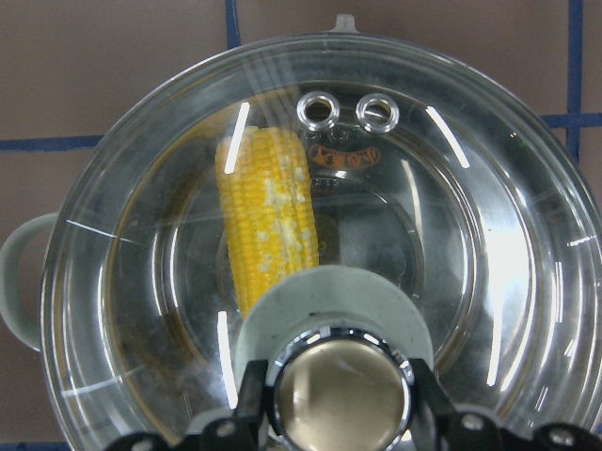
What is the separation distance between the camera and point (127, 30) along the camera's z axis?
1.021ft

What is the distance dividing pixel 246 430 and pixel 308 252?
0.135 metres

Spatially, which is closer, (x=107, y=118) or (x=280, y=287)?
(x=280, y=287)

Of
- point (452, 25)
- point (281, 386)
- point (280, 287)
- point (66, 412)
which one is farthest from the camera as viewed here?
point (452, 25)

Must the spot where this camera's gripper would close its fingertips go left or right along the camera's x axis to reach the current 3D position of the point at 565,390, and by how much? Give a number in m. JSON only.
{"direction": "right", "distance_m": 0.108}

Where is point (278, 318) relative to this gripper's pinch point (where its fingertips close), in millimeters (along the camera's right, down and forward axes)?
(-21, -25, 2)

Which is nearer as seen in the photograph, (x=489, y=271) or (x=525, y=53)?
(x=489, y=271)

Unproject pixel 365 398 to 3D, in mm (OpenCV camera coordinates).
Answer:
(18, 54, 133)

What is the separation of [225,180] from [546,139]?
151 millimetres

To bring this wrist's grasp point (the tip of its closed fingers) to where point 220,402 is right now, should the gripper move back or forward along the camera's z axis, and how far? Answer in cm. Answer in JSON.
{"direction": "forward", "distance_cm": 8.3}

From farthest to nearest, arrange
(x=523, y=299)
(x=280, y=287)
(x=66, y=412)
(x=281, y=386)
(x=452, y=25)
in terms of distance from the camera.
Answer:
(x=452, y=25) → (x=523, y=299) → (x=66, y=412) → (x=280, y=287) → (x=281, y=386)

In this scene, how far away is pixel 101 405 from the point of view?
7.77 inches

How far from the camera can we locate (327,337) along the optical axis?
138 millimetres

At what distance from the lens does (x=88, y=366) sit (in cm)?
19.8

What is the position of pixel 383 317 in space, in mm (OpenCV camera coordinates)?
(28, 35, 160)

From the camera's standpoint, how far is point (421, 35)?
307mm

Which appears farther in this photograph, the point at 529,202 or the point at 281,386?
the point at 529,202

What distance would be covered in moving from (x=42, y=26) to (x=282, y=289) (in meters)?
0.288

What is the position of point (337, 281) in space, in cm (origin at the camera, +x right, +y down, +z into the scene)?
(1.1, 2.2, 16.3)

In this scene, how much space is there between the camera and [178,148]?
0.208m

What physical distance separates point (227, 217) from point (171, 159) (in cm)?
4.4

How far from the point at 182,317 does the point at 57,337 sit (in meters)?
0.069

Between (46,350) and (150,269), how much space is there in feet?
0.204

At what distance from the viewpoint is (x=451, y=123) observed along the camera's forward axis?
0.202 m

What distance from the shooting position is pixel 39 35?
0.313 meters

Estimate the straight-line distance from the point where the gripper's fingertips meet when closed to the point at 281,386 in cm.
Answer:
3.2

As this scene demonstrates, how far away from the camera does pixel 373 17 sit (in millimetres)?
307
